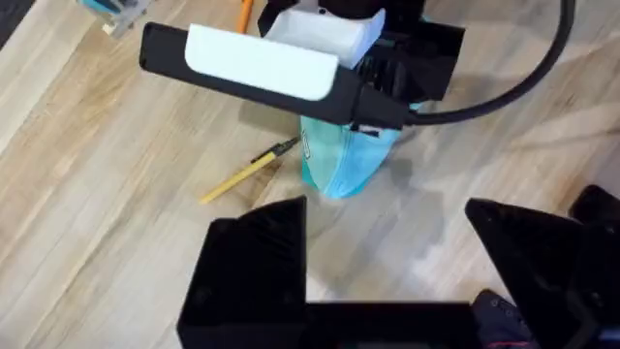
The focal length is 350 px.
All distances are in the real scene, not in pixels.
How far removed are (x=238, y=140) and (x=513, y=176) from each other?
34.3 centimetres

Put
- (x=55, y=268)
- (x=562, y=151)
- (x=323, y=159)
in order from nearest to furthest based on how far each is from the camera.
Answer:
(x=323, y=159) < (x=562, y=151) < (x=55, y=268)

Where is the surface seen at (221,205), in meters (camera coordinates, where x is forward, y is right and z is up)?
(0.450, -0.110, -0.034)

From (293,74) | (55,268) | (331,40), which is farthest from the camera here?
(55,268)

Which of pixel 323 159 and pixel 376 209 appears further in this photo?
pixel 376 209

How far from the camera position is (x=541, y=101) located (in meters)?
0.43

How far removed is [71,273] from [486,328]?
0.52 meters

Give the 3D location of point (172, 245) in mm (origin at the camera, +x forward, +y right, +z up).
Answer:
(452, -172, -87)

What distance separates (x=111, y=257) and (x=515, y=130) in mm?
534

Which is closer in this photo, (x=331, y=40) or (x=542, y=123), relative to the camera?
(x=331, y=40)

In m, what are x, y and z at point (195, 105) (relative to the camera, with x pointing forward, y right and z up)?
(0.459, -0.146, 0.095)

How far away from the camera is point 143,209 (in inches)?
18.00

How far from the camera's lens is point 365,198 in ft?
1.44

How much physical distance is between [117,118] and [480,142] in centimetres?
46.5

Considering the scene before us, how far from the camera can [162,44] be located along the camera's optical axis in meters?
0.20

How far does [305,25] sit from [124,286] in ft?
1.34

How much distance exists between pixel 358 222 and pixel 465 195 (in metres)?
0.13

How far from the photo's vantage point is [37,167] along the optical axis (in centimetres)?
47.0

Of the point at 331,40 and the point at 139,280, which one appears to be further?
the point at 139,280

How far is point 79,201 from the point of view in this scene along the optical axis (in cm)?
46.4

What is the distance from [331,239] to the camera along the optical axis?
0.44m

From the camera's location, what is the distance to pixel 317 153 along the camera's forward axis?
1.285ft

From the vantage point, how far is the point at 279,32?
21.0cm
